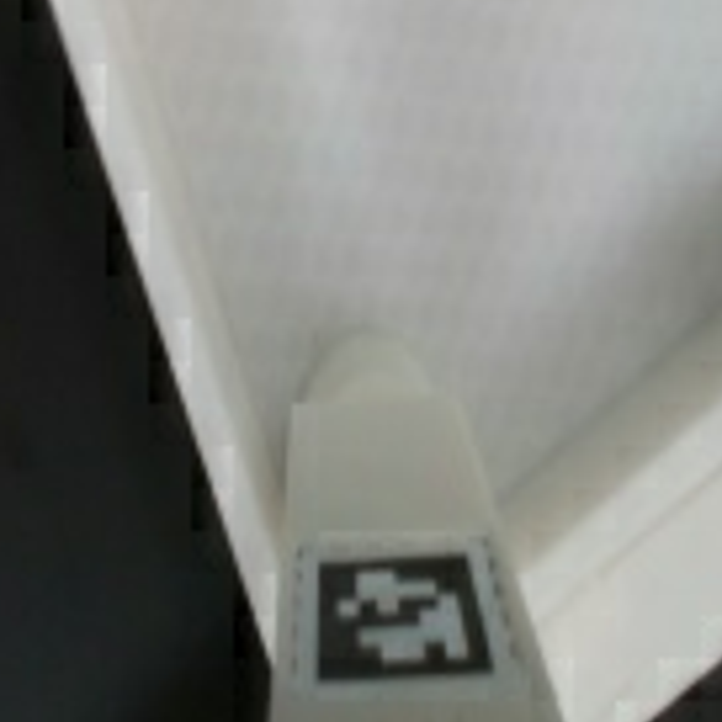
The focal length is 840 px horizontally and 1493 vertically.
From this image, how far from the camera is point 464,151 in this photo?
0.177 metres

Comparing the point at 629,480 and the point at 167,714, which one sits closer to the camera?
the point at 629,480

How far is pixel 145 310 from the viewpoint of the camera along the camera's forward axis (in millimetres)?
179

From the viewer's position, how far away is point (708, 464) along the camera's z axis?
0.532 feet

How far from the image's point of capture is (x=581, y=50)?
0.577ft

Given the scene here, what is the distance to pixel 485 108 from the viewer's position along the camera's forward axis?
6.94 inches

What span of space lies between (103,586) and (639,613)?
11.4 centimetres

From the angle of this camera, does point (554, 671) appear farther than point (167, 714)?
No

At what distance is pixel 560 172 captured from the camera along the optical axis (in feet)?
0.586

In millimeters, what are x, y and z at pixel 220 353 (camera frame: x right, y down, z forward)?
(-27, -1, 163)

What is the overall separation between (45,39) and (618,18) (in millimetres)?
118

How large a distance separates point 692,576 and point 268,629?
0.274ft

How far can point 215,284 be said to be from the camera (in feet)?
0.577

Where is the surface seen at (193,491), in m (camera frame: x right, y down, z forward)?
(-0.037, 0.016, 0.185)

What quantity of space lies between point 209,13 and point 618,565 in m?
0.102

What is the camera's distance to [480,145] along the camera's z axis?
6.97 inches

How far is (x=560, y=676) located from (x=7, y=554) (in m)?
0.119

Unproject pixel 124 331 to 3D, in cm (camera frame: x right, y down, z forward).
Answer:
(-5.0, -0.3, 17.9)

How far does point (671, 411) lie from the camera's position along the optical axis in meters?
0.169

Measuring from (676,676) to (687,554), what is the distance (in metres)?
0.014
